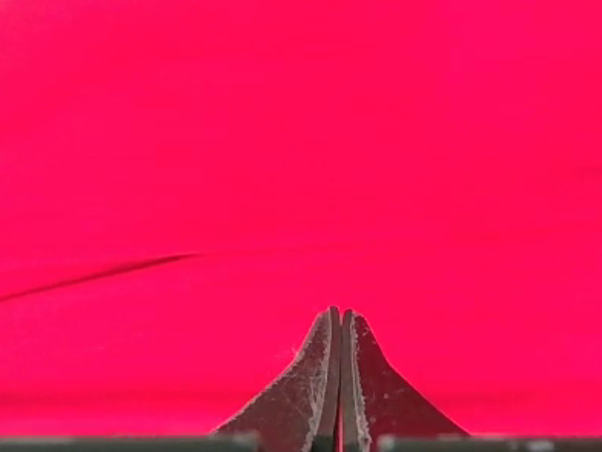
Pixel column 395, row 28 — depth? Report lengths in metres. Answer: Around 0.213 metres.
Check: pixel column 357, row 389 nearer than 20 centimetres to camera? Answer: Yes.
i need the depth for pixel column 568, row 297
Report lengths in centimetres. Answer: Around 21.5 centimetres.
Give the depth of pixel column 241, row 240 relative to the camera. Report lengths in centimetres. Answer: Around 23.8 centimetres.
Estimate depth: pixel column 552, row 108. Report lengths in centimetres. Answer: Around 20.4 centimetres.
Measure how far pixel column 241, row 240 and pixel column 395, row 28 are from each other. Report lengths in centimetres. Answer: Around 9.8 centimetres.
